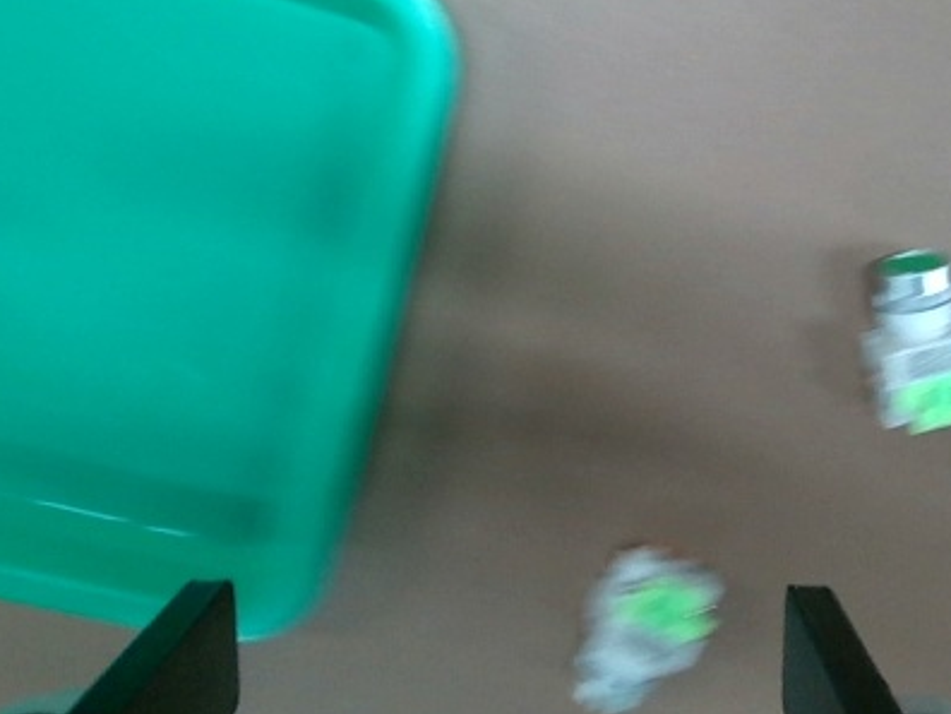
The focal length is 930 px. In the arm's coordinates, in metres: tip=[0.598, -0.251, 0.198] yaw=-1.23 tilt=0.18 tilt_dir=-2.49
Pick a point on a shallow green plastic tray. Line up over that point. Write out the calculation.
Shallow green plastic tray: pixel (123, 121)
Spot straight below the gripper: (515, 278)
Gap right in the picture ≈ -0.141 m
Gap up in the picture ≈ 0.066 m
Picture right, in the arm's axes = (cos(yaw), sin(yaw)) = (cos(-1.23), sin(-1.23)) = (0.334, -0.942)
Picture up, in the arm's axes = (-sin(yaw), cos(yaw)) = (0.942, 0.334)
Move = gap right · picture right + gap up · picture up = -0.141 · (0.334, -0.942) + 0.066 · (0.942, 0.334) = (0.015, 0.155) m
Goal = tip + move = (0.598, -0.251) + (0.015, 0.155) = (0.613, -0.096) m
Length of the move = √(0.015² + 0.155²) = 0.156 m
Lined up already (within 0.02 m)? 0.156 ≥ 0.02, so no
